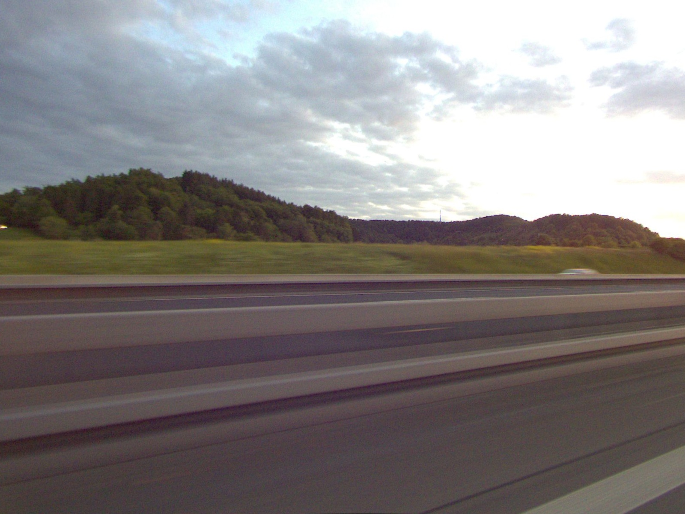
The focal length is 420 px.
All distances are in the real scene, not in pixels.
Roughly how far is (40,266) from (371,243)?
1424 inches

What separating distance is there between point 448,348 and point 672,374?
319cm

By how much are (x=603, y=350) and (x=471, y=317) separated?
1.74 metres

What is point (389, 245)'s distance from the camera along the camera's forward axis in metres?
55.2

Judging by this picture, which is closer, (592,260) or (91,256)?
(91,256)

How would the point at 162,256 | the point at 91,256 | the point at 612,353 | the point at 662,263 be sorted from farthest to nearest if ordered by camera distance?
the point at 662,263 > the point at 162,256 > the point at 91,256 > the point at 612,353

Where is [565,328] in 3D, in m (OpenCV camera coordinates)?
(5.16, 1.59, 9.45)

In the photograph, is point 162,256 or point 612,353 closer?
point 612,353

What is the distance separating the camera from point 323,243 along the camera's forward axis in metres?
54.1

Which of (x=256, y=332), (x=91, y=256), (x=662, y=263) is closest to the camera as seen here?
(x=256, y=332)

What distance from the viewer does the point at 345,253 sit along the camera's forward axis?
153ft

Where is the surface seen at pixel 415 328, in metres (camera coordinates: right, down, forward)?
(0.63, 0.59, 3.59)

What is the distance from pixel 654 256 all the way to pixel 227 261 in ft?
255

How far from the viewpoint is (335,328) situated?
3.01 meters

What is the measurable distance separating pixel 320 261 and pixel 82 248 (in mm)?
20327

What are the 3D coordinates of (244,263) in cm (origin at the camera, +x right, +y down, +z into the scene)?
(-892, 60, 3920)

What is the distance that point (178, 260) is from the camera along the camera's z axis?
37607mm

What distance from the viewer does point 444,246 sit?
198ft

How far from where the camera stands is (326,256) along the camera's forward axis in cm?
4440

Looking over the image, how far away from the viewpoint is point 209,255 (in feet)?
129

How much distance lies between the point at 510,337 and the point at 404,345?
2.49 metres

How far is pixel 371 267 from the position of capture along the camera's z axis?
4436 centimetres
